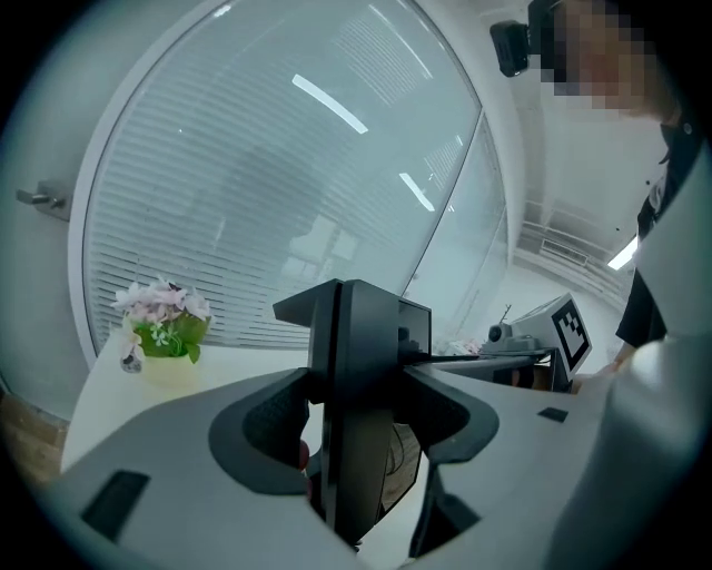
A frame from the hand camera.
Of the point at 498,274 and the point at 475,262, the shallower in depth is the point at 475,262.
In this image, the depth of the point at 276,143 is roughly 29.8 centimeters.
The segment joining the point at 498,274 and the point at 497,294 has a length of 77.0 centimeters.
